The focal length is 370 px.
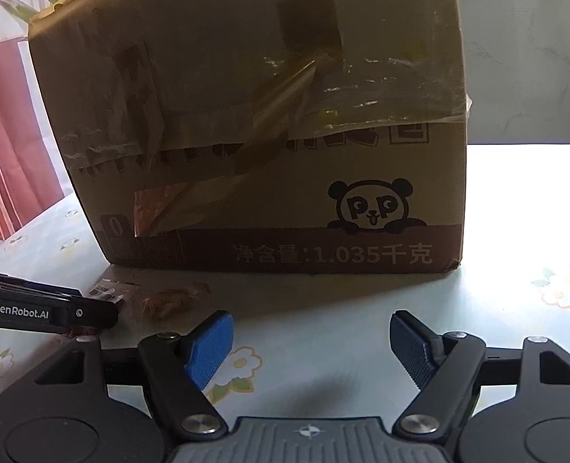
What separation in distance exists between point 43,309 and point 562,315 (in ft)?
0.949

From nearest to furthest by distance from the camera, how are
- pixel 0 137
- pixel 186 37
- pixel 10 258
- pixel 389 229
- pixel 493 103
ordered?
pixel 186 37 < pixel 389 229 < pixel 10 258 < pixel 0 137 < pixel 493 103

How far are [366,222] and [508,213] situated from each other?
13.4 cm

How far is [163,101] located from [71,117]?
95 millimetres

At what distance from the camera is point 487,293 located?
190 millimetres

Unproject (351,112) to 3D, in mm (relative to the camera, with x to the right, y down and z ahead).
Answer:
(33, -59, 176)

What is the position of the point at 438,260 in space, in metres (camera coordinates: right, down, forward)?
(0.092, 0.017, 0.209)

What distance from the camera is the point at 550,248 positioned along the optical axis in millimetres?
206

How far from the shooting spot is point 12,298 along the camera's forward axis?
0.526 ft

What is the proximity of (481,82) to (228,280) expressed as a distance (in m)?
1.421

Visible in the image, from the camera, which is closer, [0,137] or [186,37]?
[186,37]

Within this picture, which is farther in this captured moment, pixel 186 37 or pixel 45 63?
pixel 45 63

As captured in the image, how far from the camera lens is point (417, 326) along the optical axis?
0.110 metres

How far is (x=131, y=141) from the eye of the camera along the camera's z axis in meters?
0.229

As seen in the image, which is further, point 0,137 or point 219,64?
point 0,137

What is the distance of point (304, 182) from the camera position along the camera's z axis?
0.210 meters

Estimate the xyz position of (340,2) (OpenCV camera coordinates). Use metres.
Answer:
(0.024, -0.107, 0.149)

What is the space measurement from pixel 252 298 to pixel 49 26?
0.244 metres

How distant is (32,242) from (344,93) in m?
0.460

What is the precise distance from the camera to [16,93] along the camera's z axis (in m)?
0.489

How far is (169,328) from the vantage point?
22.8 centimetres

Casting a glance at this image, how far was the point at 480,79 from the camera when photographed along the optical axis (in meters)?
1.240

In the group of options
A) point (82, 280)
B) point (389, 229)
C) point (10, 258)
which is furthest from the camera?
point (10, 258)
